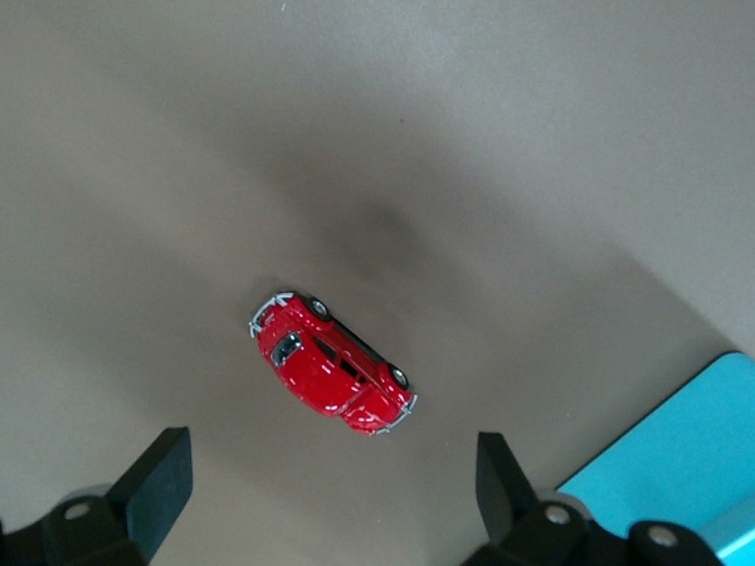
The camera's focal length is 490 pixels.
Question: In a straight line, how far is the blue box seen at x=682, y=466 from the fingertips in centimetres? Leave out the unit.
Answer: 23

Question: How far does the TCP still need to travel forward to reach the level of the red beetle toy seen at x=334, y=362 in centimetres? Leave out the unit.
Answer: 12

Question: side-to-side offset of the red beetle toy seen at x=334, y=362 from fingertips
In centimetres, please. Leave out the unit. Positive means left.
Answer: 1

